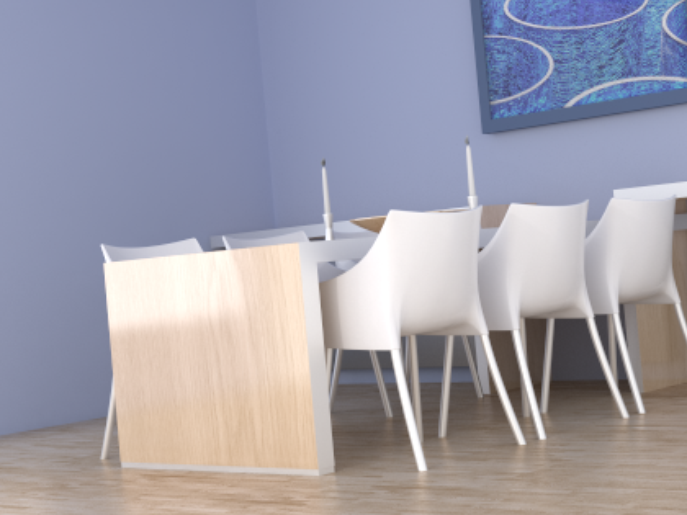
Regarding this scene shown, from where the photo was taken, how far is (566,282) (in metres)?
5.04

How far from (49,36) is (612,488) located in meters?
4.35

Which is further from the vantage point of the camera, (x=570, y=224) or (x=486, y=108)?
(x=486, y=108)

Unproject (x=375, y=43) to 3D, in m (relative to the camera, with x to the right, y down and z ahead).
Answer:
(0.17, -1.10, 7.45)

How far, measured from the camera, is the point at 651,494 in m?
3.56

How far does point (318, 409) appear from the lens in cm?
451

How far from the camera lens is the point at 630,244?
5.32 meters

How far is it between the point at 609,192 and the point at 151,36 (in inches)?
101

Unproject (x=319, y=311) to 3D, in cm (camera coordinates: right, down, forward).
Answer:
(-7, 17, 454)

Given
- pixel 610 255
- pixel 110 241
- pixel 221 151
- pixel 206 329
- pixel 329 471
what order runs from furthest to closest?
pixel 221 151, pixel 110 241, pixel 610 255, pixel 206 329, pixel 329 471

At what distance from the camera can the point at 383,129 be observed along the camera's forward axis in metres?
7.45

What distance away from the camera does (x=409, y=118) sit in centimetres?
731

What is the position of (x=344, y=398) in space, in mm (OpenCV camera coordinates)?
(9, 667, 6948)

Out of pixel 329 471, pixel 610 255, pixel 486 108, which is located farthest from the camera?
pixel 486 108

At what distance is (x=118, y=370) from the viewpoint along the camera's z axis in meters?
5.19

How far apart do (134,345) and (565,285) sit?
1501 millimetres

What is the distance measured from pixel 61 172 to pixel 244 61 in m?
1.34

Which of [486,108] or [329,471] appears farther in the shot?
[486,108]

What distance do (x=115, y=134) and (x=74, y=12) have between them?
0.63 meters

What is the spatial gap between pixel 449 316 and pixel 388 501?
2.94ft

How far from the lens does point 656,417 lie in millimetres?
5026

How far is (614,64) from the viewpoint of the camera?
6319 millimetres

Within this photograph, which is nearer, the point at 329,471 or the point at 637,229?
the point at 329,471
